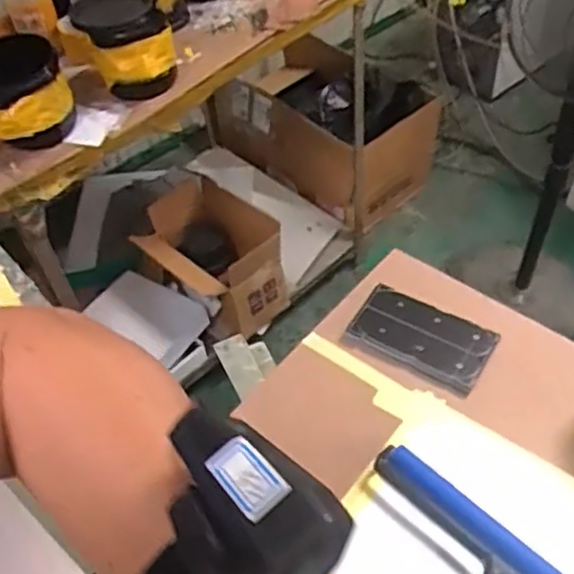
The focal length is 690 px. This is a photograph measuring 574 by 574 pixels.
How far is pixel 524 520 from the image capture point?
28.54 inches

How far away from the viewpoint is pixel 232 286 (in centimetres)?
153.8

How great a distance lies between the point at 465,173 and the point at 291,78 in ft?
2.087

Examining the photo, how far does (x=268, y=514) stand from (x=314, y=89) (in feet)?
6.871

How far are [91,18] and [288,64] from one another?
1260 millimetres

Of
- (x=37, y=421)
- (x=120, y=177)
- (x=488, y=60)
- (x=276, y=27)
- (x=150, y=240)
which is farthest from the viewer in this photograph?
(x=488, y=60)

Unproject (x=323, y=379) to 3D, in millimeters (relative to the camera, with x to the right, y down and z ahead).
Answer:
(44, 112, 827)

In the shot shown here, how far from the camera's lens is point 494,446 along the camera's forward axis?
778 mm

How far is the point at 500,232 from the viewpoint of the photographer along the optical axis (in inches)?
82.34

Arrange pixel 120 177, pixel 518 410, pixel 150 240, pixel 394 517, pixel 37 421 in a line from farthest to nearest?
pixel 120 177
pixel 150 240
pixel 518 410
pixel 394 517
pixel 37 421

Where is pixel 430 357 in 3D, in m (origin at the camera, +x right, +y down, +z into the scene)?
(0.174, 0.085, 0.832)

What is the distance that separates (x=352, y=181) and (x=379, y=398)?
1222 millimetres

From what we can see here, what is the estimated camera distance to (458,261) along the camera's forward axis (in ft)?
6.779

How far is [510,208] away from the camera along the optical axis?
6.993ft

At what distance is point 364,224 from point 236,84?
55.3 centimetres

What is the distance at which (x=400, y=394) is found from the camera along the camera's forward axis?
815mm

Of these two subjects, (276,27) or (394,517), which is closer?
(394,517)

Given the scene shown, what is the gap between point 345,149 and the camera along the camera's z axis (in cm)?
188.8

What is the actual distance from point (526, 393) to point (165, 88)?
71.9cm

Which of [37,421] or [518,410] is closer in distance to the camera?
[37,421]

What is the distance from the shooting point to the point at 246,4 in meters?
1.286

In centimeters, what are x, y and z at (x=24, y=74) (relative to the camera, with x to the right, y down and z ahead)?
(-34.9, -28.2, 92.7)

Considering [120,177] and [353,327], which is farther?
[120,177]
